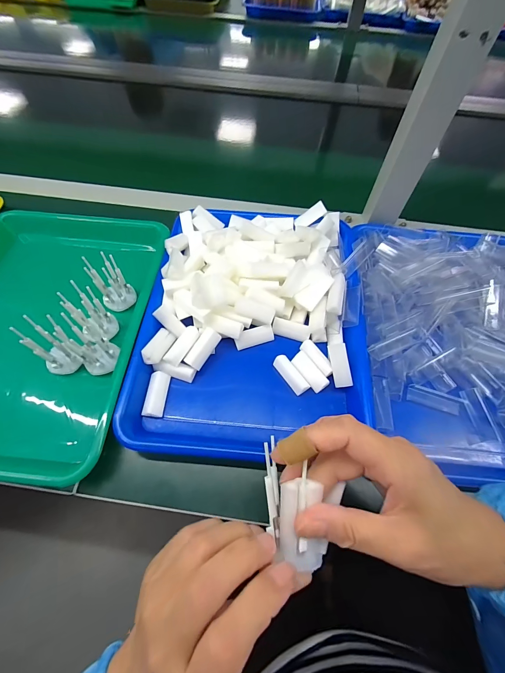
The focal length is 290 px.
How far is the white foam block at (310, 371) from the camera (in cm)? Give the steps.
Opposite edges: (295, 355), (324, 388)
Real size ≈ 4.9 cm
Apparent size = √((324 - 295)² + (388 - 355)²) = 44 px
Distance from the camera = focal length × real size / apparent size = 290 × 4.9 / 44 = 32.3 cm
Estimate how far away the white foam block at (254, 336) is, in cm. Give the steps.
Opposite edges: (235, 342), (273, 331)
Real size ≈ 4.6 cm
Apparent size = √((273 - 235)² + (342 - 331)²) = 40 px
Distance from the camera = focal length × real size / apparent size = 290 × 4.6 / 40 = 33.4 cm
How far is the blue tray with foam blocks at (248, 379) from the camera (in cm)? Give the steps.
Opposite edges: (113, 413), (374, 411)
Real size ≈ 30.9 cm
Apparent size = √((374 - 113)² + (413 - 411)²) = 261 px
Distance from the camera = focal length × real size / apparent size = 290 × 30.9 / 261 = 34.3 cm
